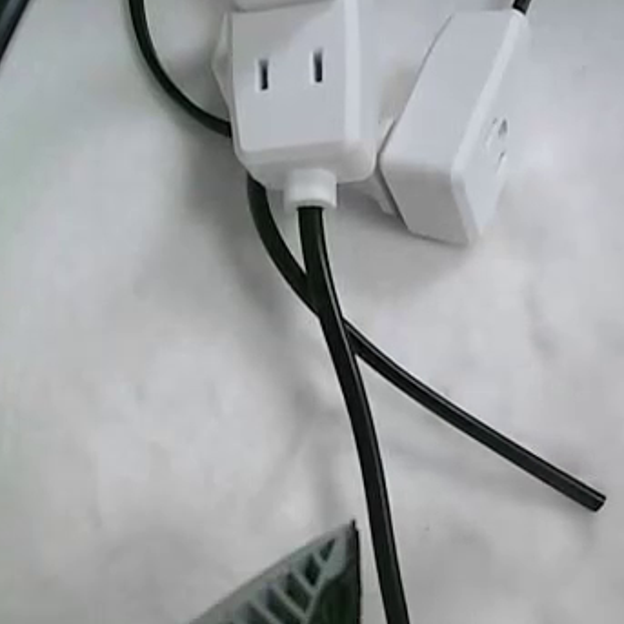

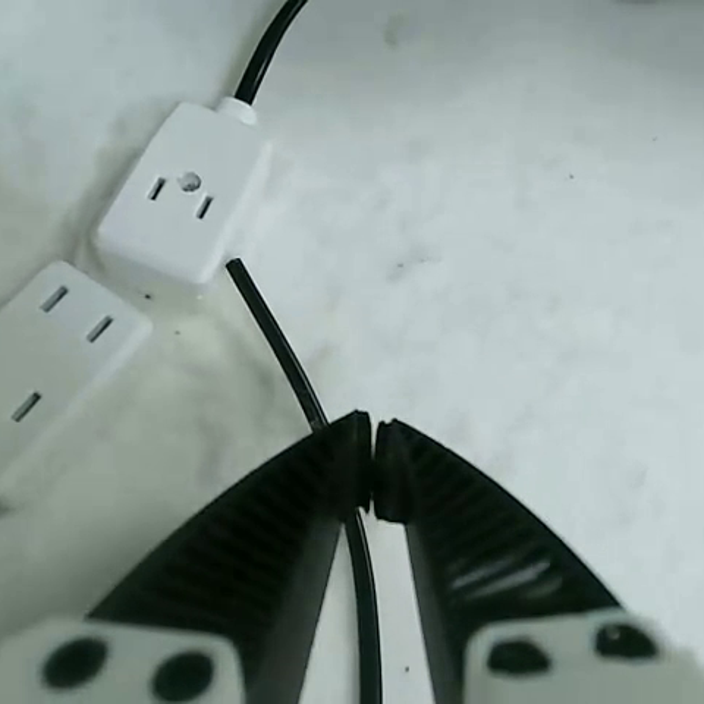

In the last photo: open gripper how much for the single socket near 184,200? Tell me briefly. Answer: Looks like 31 mm.
